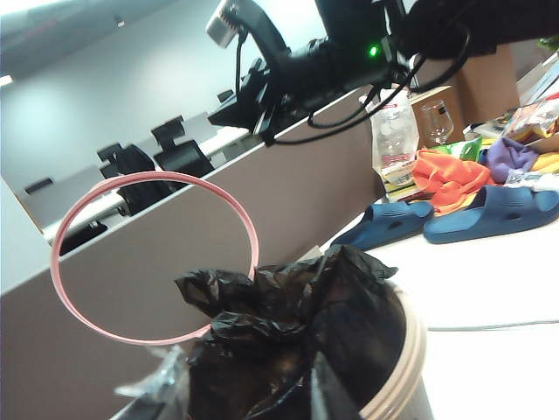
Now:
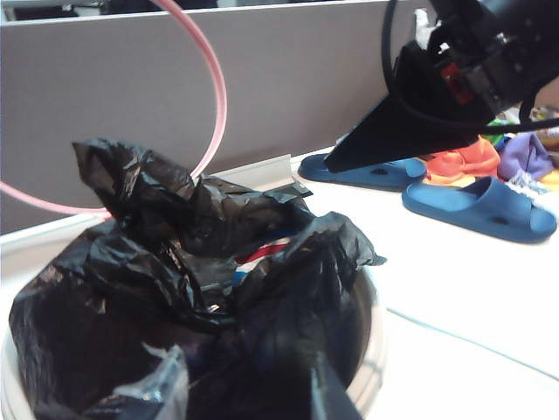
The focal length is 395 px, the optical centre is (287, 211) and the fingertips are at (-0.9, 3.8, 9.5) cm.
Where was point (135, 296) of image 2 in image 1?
[246, 339]
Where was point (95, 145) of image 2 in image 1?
[187, 276]
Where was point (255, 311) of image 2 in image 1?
[318, 320]
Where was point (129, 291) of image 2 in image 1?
[242, 339]
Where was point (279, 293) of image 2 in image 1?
[326, 303]
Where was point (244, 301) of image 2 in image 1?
[306, 313]
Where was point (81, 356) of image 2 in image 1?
[229, 389]
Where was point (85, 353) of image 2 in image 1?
[230, 386]
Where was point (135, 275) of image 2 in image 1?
[241, 328]
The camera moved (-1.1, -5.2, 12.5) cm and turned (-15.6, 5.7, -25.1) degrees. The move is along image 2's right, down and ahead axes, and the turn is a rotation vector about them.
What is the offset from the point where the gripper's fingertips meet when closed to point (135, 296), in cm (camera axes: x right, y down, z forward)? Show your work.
Same point in image 1: (246, 339)
Lens distortion: small
Without the rotation = (246, 339) rotated by (15.6, -5.7, 25.1) degrees = (182, 195)
Disparity in y = 195 - 296 = -101 px
Pixels from centre = 195 - 211 = -16 px
Depth = (focal length * move down - pixels from centre * move ahead) / disparity = (395 * (-5.2) - (-16) * 12.5) / (-101) = (-2054 - (-200)) / (-101) = -1854 / (-101) = 18.4 cm
Right of the camera = (x - centre x) * depth / focal length = (135 - 287) * 18.4 / 395 = -7.1 cm
Down from the camera = (y - centre y) * depth / focal length = (296 - 211) * 18.4 / 395 = 4.0 cm
From the fingertips = (right, down, depth) - fingertips = (-7.1, 4.0, 18.4) - (-0.9, 3.8, 9.5) = (-6.2, 0.2, 8.9) cm
Between the fingers? no
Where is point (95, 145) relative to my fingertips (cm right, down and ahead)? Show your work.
Same point in image 1: (187, 276)
Lens distortion: small
Without the rotation = (187, 276) rotated by (15.6, -5.7, 25.1) degrees = (149, 112)
Disparity in x = 149 - 95 = 54 px
Pixels from centre = 149 - 287 = -138 px
Depth = (focal length * move right - pixels from centre * move ahead) / disparity = (395 * (-1.1) - (-138) * 12.5) / 54 = (-434.5 - (-1725)) / 54 = 1290.5 / 54 = 23.9 cm
Right of the camera = (x - centre x) * depth / focal length = (95 - 287) * 23.9 / 395 = -11.6 cm
Down from the camera = (y - centre y) * depth / focal length = (145 - 211) * 23.9 / 395 = -4.0 cm
From the fingertips = (right, down, depth) - fingertips = (-11.6, -4.0, 23.9) - (-0.9, 3.8, 9.5) = (-10.7, -7.8, 14.4) cm
Between the fingers? no
